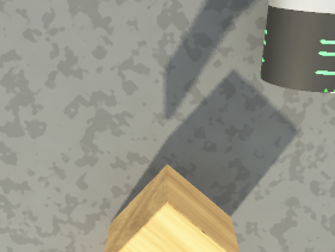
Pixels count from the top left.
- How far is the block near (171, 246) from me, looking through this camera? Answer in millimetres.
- around 192 mm
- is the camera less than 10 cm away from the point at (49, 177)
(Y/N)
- N
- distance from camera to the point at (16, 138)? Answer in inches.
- around 8.6 in
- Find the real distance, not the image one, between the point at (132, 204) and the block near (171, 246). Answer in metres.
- around 0.034 m
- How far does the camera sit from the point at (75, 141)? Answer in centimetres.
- around 21.9 cm
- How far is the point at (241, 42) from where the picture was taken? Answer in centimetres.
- around 20.7 cm
